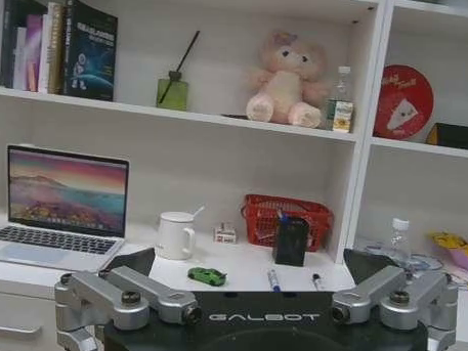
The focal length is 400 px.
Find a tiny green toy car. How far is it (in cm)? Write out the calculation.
Location: (211, 276)
Edges: (189, 269), (224, 281)
Size in pixels = sqrt((224 - 189)^2 + (281 - 269)^2) = 37 px
Real size ≈ 7.7 cm
Depth = focal length * real size / size in pixels = 400 * 7.7 / 37 = 83.2 cm
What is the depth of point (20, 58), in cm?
105.2
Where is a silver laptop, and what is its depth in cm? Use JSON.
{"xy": [66, 196], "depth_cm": 94.9}
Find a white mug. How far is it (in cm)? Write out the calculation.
Location: (175, 244)
Edges: (172, 259), (180, 212)
Size in pixels = sqrt((180 - 172)^2 + (259 - 212)^2) = 48 px
Real size ≈ 10.9 cm
Depth = focal length * real size / size in pixels = 400 * 10.9 / 48 = 90.8 cm
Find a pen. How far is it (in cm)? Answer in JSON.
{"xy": [272, 278], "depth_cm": 86.9}
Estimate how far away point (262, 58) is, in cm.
114.6
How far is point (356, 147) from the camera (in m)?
0.992
